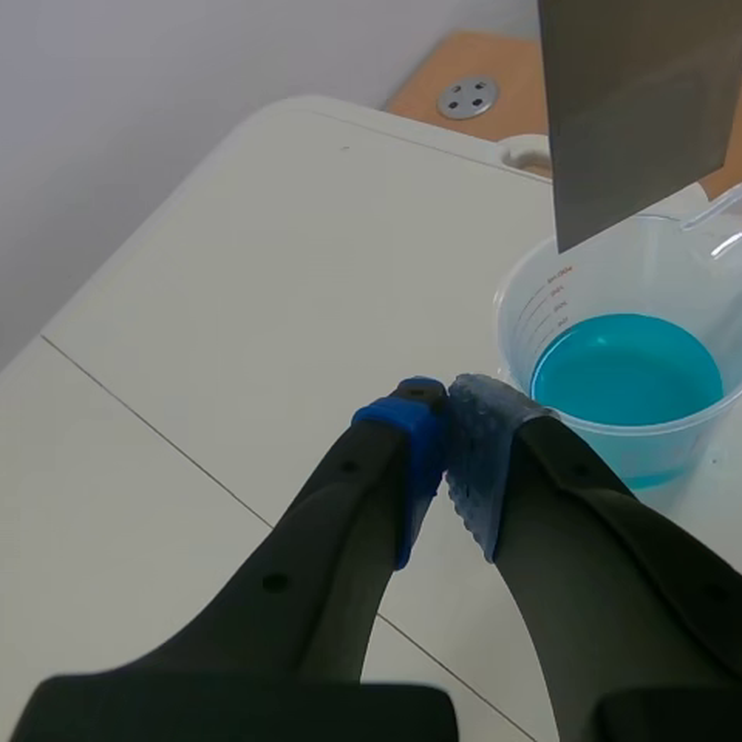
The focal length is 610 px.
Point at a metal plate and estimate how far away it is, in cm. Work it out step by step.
Position in the image: (470, 96)
Edges: (437, 107), (496, 88)
Size in the image = √((496 − 437)² + (107 − 88)²) = 62 px
Actual size ≈ 7.9 cm
Depth = focal length × actual size ÷ size in the image = 610 × 7.9 ÷ 62 = 77.7 cm
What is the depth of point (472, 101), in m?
0.787
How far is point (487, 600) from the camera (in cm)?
26.2
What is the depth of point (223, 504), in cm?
32.6
